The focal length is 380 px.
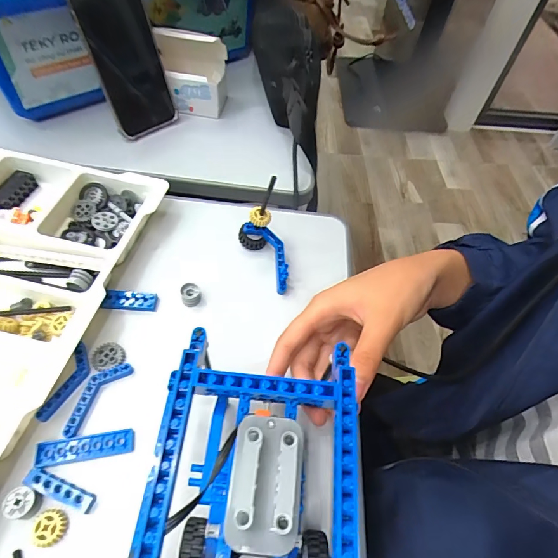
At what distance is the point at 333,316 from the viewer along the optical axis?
0.284 m

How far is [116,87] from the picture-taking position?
2.831 feet

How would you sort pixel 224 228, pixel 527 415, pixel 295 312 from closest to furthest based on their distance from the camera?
pixel 527 415 < pixel 295 312 < pixel 224 228

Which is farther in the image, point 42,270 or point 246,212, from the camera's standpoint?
point 246,212

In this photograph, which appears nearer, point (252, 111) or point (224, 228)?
point (224, 228)

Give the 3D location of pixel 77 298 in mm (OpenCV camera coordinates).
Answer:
(-166, 16, 314)

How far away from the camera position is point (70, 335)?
11.97 inches

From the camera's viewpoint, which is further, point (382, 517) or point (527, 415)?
point (382, 517)

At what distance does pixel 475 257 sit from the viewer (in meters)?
0.318

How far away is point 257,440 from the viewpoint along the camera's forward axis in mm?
172

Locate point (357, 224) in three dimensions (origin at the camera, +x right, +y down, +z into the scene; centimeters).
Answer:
(25.5, -17.8, 124.5)

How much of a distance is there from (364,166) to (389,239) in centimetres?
38.5

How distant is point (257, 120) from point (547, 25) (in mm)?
1516

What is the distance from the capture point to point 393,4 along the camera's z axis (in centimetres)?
154.5

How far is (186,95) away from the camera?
492mm

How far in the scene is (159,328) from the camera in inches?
13.15

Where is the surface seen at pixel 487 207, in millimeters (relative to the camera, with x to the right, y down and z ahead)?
(782, -268, 1437)

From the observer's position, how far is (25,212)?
379mm

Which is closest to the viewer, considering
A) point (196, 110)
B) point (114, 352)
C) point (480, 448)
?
point (480, 448)

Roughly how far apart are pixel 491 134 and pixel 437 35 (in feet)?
1.571

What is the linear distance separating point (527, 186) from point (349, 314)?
158.3 cm

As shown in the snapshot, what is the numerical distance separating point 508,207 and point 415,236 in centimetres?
48.0

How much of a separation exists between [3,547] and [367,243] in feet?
3.667
